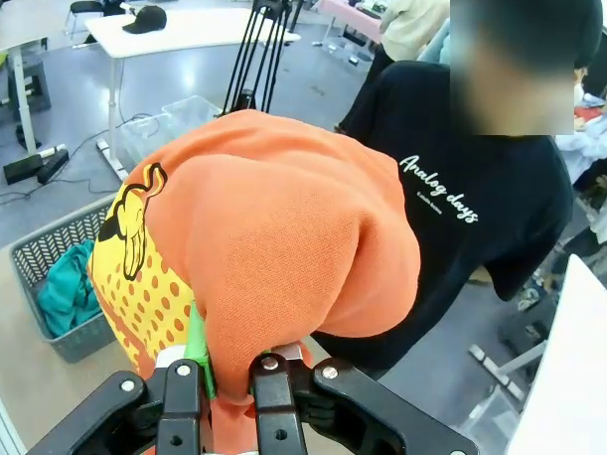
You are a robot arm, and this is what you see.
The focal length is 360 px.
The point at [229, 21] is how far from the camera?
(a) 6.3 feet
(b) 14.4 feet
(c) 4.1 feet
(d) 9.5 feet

(a)

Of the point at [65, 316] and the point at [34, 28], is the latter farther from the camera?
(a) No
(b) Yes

(b)

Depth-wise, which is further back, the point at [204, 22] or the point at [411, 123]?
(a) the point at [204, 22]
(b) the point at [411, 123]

(a)

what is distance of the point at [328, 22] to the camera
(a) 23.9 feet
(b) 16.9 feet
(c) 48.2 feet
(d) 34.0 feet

(b)

